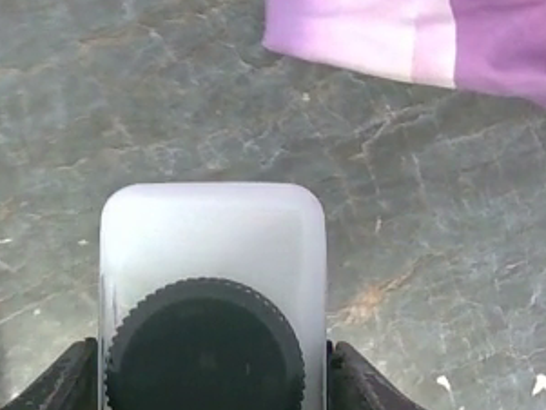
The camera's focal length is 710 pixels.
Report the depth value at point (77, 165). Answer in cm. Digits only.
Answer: 36.2
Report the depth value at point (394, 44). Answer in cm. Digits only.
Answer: 33.4
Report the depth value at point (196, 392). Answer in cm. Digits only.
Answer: 11.7
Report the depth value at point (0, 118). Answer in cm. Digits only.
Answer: 36.3
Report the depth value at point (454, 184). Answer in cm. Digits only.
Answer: 35.6
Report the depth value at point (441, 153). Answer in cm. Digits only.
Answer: 35.6
